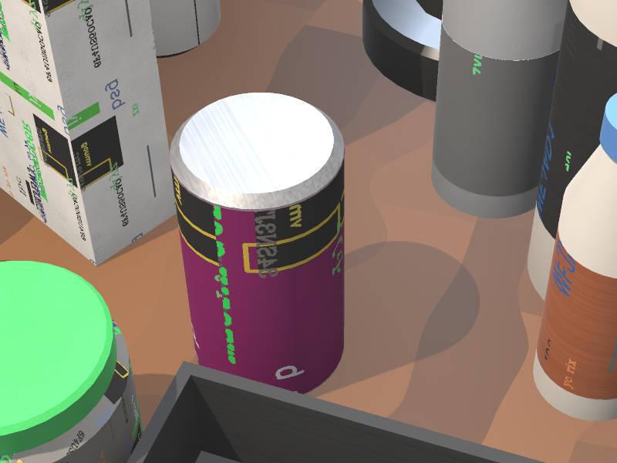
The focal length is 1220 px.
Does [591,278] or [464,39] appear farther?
[464,39]

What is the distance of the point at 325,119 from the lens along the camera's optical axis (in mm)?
464

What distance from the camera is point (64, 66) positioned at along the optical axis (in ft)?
1.640

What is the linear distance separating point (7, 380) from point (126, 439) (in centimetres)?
5.5

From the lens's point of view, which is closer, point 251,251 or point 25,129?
point 251,251

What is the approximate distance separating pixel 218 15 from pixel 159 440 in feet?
1.068

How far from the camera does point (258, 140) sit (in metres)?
0.457

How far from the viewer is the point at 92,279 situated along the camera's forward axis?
0.575 meters

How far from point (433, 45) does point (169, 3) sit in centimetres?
14.7

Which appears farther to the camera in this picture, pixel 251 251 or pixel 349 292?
pixel 349 292

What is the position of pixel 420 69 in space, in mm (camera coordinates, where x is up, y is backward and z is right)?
(87, -649, 60)

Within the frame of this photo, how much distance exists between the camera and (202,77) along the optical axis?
683 millimetres

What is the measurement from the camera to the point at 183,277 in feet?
1.885

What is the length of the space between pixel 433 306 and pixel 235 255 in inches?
5.38

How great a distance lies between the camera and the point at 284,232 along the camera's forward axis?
44.7 cm

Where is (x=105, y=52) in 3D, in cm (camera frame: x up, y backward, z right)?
(7.6, -51.3, -8.6)

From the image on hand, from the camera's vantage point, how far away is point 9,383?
411mm
